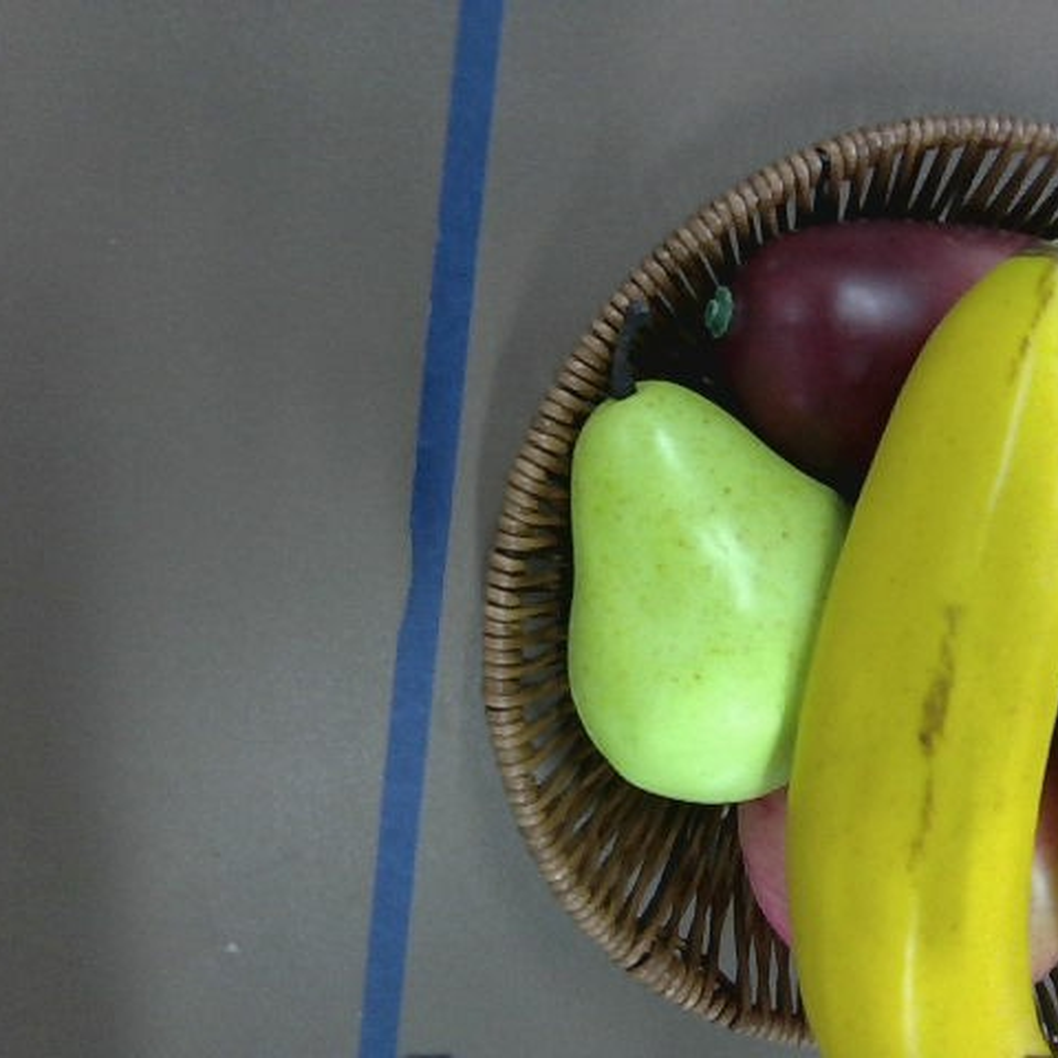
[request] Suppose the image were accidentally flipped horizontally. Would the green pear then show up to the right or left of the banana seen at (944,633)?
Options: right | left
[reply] right
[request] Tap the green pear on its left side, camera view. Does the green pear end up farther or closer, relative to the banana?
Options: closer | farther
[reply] closer
